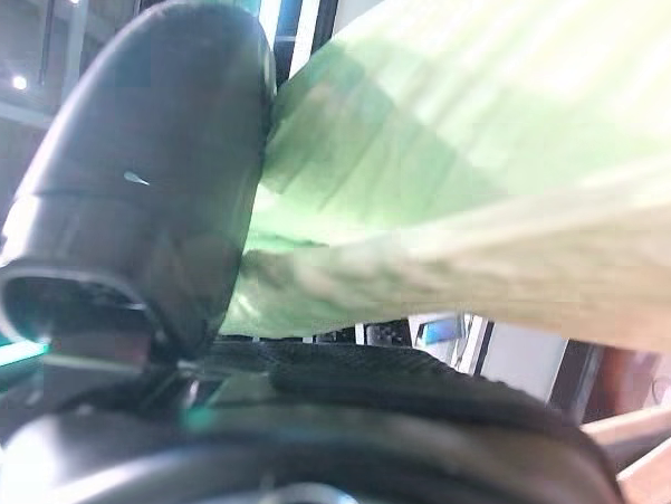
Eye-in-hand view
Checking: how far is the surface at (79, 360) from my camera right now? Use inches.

1.9 inches

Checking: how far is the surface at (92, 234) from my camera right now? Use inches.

1.8 inches

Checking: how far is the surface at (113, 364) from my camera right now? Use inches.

1.9 inches

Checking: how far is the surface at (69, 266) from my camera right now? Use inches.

1.7 inches

